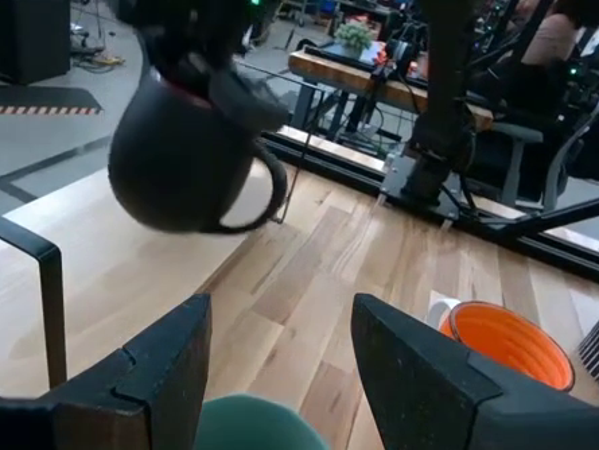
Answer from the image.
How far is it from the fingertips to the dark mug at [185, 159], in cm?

Estimated at 19.9 centimetres.

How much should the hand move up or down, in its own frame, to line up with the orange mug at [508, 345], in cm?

Move 14.1 centimetres down.

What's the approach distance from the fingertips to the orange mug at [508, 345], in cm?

Something like 19.7 centimetres.

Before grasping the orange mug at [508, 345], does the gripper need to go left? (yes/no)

No.

